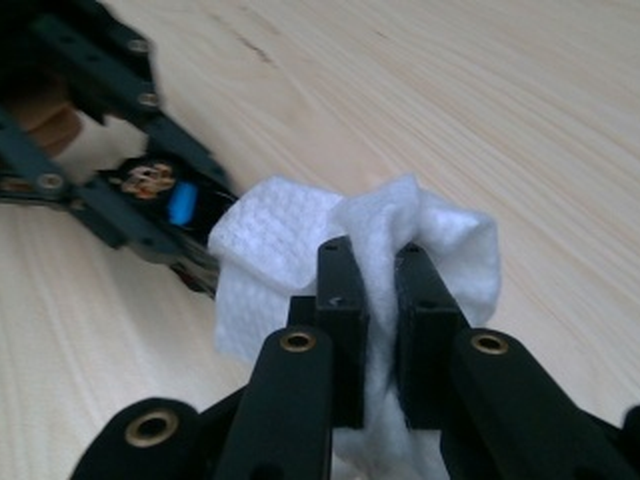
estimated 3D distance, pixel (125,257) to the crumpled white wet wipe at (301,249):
0.135 meters
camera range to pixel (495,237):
0.112 meters
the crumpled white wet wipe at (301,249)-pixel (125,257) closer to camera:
the crumpled white wet wipe at (301,249)
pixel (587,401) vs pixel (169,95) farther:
pixel (169,95)
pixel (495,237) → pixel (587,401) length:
0.093 meters
